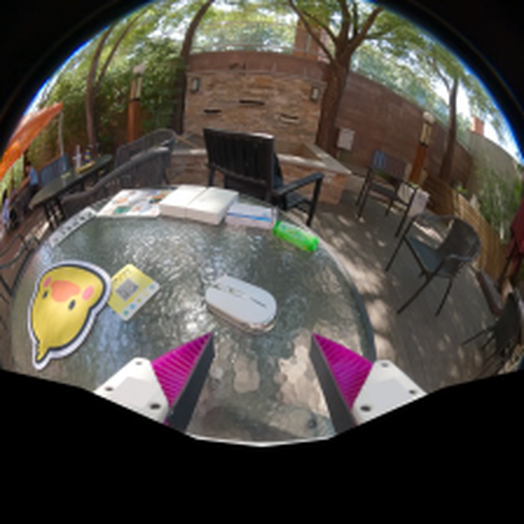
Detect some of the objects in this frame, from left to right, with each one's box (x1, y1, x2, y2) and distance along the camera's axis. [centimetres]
1. wicker chair: [61, 147, 171, 218]; 71.9 cm
2. yellow card: [108, 264, 159, 320]; 26.5 cm
3. wicker chair: [115, 129, 175, 168]; 155.8 cm
4. white box: [159, 185, 208, 218]; 41.0 cm
5. white box: [185, 187, 239, 225]; 41.8 cm
6. black wooden armchair: [204, 129, 323, 225]; 86.6 cm
7. white oval case: [206, 276, 276, 332]; 25.5 cm
8. white box: [225, 204, 276, 229]; 42.4 cm
9. green plastic bottle: [274, 220, 318, 250]; 39.7 cm
10. black wooden armchair: [356, 150, 419, 236]; 197.0 cm

